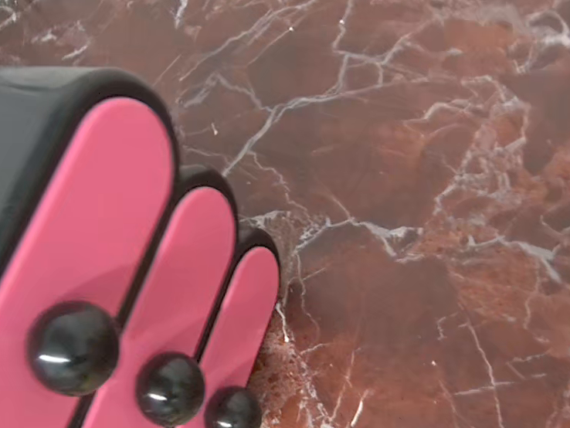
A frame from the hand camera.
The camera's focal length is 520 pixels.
In reality, the black knob at (72,341) is 2.9 centimeters wide.
The distance between the lens and the black knob at (72,341) is 17.2 centimeters.
